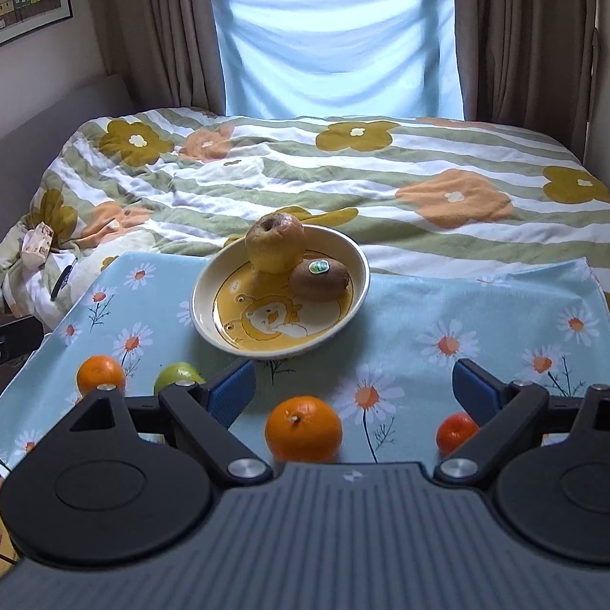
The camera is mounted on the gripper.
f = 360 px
Prompt: If the items were numbered upward starting from the bottom of the picture, which of the tangerine at column 302, row 427 or the brown kiwi gets the larger number?
Response: The brown kiwi.

Prompt: Suppose the image is mirrored across its vertical midline. Is the blue daisy cloth at column 541, row 326 then left or right of centre?
Response: Left.

Prompt: For an observer way out past the tangerine at column 302, row 427 and the brown kiwi, facing the camera, which would be the foreground object, the brown kiwi or the tangerine at column 302, row 427?
Response: The brown kiwi.

